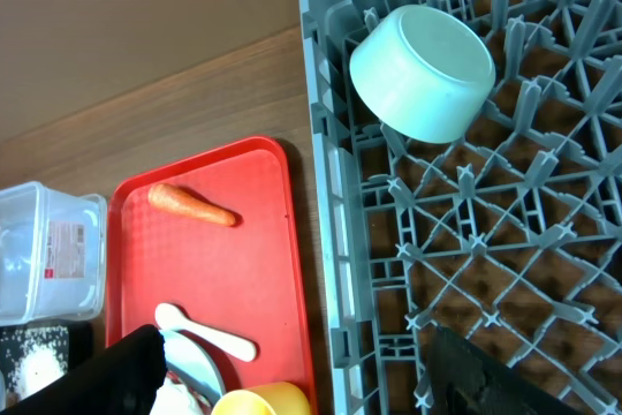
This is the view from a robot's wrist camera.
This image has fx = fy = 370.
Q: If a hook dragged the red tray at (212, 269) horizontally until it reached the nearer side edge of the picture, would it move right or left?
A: Left
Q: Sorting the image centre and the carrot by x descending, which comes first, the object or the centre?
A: The centre
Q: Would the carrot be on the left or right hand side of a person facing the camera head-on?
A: Right
